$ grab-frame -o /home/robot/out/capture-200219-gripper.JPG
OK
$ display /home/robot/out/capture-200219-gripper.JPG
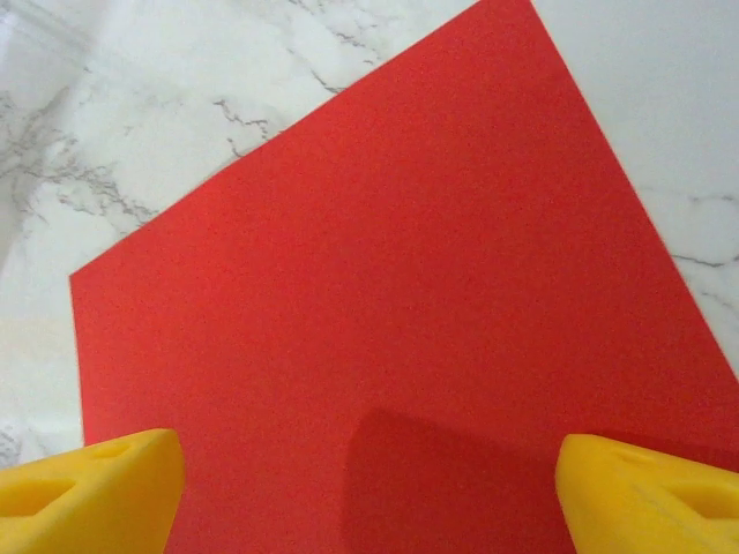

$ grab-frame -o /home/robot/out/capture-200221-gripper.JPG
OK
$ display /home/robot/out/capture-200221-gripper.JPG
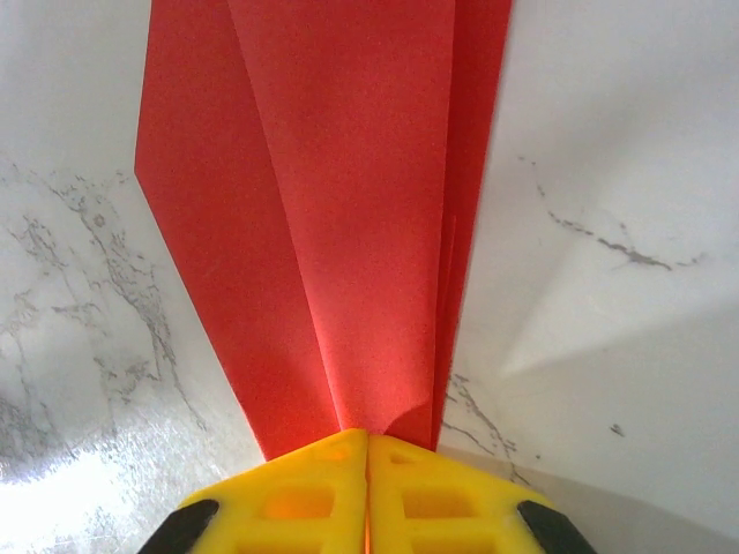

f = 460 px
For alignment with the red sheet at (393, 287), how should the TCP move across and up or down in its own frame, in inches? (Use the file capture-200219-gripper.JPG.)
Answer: 0.2 in to the right; 0.8 in up
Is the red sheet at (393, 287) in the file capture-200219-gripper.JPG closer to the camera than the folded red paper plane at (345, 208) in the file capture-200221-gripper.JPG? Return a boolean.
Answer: false
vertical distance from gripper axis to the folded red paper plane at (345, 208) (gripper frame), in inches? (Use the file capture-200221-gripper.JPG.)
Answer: 1.8 in up
